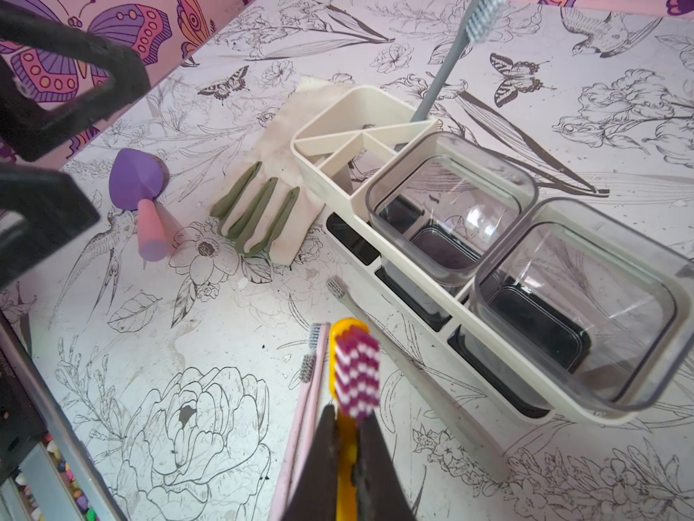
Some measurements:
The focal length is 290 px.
Which has the lower depth value, the spot at pixel column 277, row 313 or the yellow toothbrush at column 355, row 365? Reply in plain English. The nearer one is the yellow toothbrush at column 355, row 365.
what is distance of the grey toothbrush at column 441, row 77 to the camera
Reply in plain English. Approximately 16.7 centimeters.
Would you say the spot at pixel column 184, row 447 sits under 10 centimeters away from the camera? True or false? False.
How far is the grey toothbrush at column 441, row 77 away from the yellow toothbrush at column 355, row 365? Reply in plain English. Somewhere around 16.1 centimeters.
